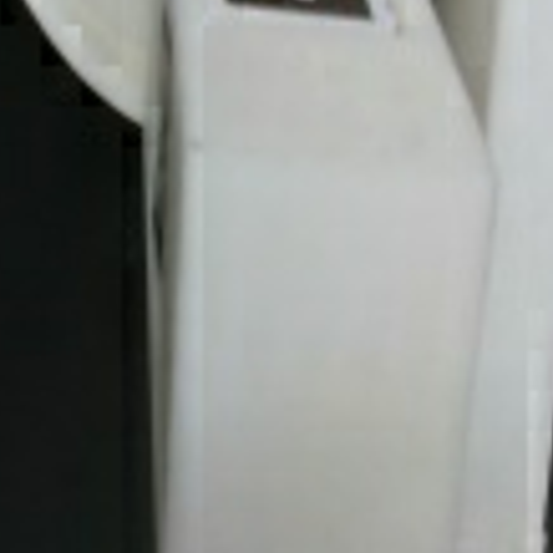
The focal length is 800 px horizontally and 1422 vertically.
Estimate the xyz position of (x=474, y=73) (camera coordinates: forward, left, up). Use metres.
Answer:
(0.167, -0.039, 0.023)

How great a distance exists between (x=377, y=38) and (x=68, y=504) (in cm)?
11.9

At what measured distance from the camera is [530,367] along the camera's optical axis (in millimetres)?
177

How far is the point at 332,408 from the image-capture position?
9.7cm

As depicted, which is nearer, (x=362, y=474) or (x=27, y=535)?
(x=362, y=474)

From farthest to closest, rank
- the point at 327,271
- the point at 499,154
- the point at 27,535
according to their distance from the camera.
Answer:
the point at 27,535
the point at 499,154
the point at 327,271

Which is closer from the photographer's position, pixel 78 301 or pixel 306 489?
pixel 306 489

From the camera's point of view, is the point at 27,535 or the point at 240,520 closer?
the point at 240,520

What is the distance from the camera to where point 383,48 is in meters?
0.105

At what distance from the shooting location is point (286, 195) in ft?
0.298

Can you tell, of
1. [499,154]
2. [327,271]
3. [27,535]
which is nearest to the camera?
[327,271]

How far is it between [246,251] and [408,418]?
2.4 centimetres

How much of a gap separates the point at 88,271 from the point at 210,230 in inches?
3.90

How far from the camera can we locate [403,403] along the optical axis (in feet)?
0.326

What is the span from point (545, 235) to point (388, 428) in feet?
0.272

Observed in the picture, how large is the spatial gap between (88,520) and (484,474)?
0.302ft

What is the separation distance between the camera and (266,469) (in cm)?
9.7

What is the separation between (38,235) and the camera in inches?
6.97

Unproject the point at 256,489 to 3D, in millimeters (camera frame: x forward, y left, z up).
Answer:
(98, 3, -14)

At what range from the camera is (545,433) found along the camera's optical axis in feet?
0.594

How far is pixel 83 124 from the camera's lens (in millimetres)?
174

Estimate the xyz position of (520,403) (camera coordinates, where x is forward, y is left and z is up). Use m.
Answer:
(0.178, -0.050, -0.015)

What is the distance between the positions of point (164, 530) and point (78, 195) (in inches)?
3.51
